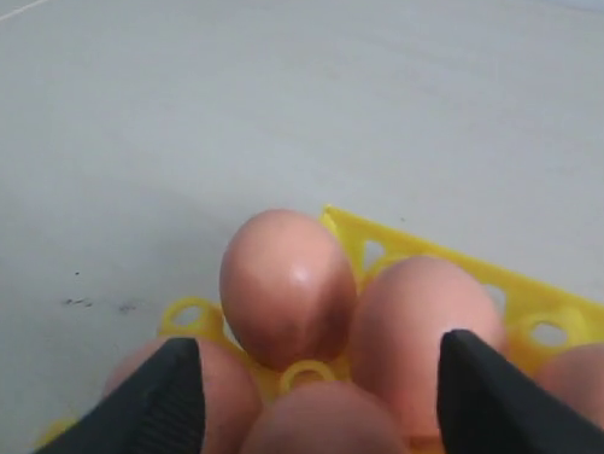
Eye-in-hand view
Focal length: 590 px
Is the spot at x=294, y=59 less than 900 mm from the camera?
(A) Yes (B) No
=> A
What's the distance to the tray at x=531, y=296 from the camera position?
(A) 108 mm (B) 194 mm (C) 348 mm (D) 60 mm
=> B
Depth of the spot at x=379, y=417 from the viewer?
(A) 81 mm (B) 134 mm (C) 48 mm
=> B
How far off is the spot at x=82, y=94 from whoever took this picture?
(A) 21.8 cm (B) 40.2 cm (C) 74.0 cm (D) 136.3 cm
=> B
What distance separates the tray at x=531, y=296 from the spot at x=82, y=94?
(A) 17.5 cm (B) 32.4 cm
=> B
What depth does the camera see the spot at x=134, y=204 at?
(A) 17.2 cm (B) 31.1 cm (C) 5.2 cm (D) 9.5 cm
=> B
